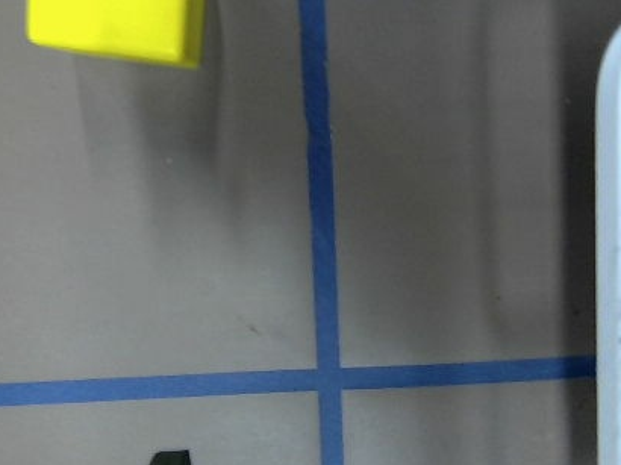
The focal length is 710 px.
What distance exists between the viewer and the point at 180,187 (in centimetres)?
28.8

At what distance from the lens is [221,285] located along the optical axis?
297 mm

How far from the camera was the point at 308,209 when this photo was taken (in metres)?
0.292

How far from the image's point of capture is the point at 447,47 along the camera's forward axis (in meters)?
0.279

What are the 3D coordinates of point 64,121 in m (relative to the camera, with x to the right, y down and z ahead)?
(-0.095, -0.043, 0.280)

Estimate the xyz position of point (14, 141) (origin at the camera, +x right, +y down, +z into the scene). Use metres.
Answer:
(-0.115, -0.035, 0.281)

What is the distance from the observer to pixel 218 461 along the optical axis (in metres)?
0.313

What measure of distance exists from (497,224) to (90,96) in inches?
6.78

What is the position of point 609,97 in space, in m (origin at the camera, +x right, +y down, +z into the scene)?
(0.076, -0.034, 0.178)

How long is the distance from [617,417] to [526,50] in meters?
0.157

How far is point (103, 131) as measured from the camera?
11.09 inches

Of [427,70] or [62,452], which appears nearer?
[427,70]

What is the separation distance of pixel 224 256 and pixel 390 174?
0.249 feet

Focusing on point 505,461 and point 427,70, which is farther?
point 505,461

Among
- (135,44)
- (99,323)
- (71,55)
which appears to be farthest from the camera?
(99,323)

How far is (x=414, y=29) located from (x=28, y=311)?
0.193 m

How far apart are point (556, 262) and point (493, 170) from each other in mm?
50

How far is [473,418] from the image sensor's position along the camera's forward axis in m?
0.313

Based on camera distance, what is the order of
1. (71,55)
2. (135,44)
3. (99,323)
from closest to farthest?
(135,44)
(71,55)
(99,323)

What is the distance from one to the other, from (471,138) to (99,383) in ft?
0.612

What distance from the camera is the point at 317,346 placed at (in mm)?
304

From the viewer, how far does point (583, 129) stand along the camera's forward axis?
0.289 meters

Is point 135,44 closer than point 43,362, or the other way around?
point 135,44
